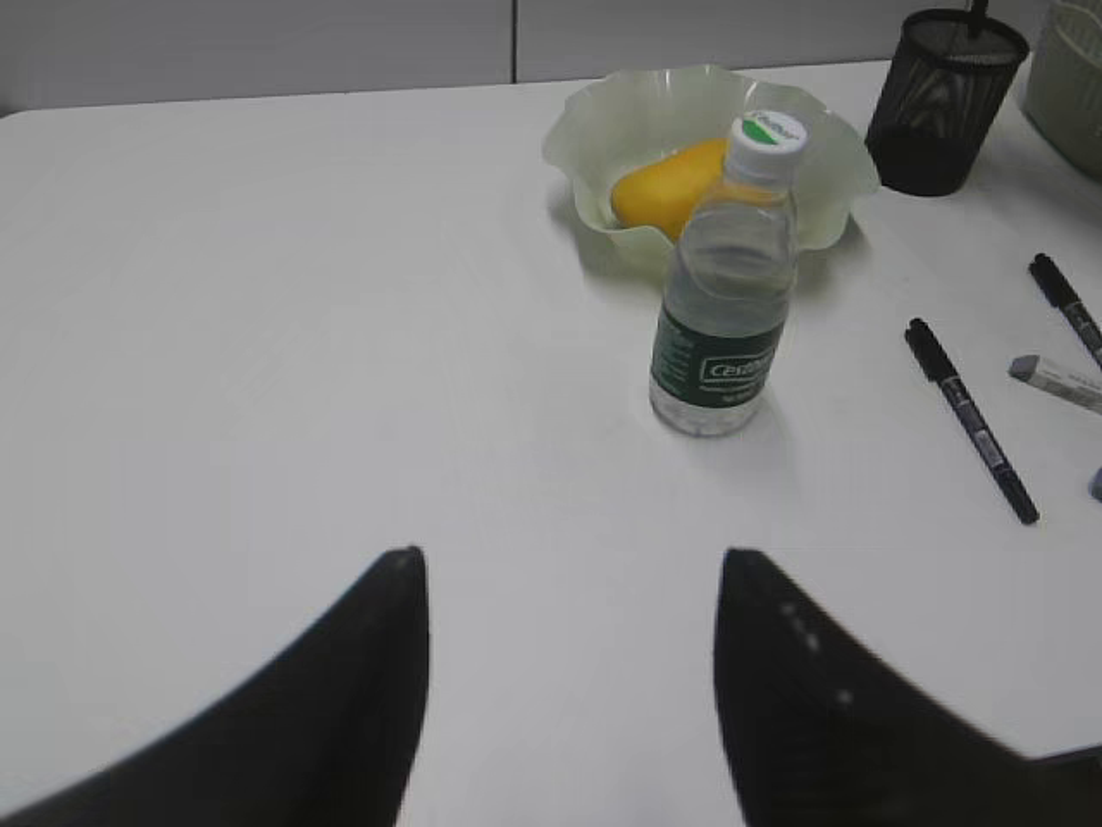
<question>Shove the black pen located at (920, 336) toward the bottle located at (732, 271): does it go right or left in this picture?
Options: left | right</question>
<answer>left</answer>
<question>Which way, left or right, should the bottle located at (732, 271) be pushed, as seen from the camera, to bring it to the middle of the picture?
Options: left | right</question>
<answer>left</answer>
<question>Looking from the camera, should the label 'the mango located at (660, 193) is on the left of the black pen located at (920, 336)' be rejected?
Options: no | yes</question>
<answer>no</answer>
<question>If rows were numbered upward starting from the bottom edge, which of the mango located at (660, 193) or the black pen located at (920, 336) would be in a higher-numbered row?
Options: the black pen | the mango</question>
<answer>the mango</answer>
